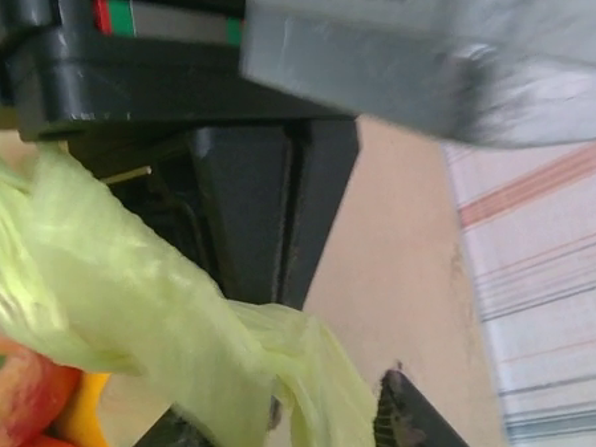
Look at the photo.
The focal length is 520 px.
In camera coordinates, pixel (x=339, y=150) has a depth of 121 mm.
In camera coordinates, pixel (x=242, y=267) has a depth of 108 mm.
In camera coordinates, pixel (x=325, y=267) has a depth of 473 mm.
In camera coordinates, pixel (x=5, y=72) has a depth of 89 mm.
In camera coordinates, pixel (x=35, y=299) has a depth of 86 mm.
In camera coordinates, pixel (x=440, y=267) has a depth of 592 mm.
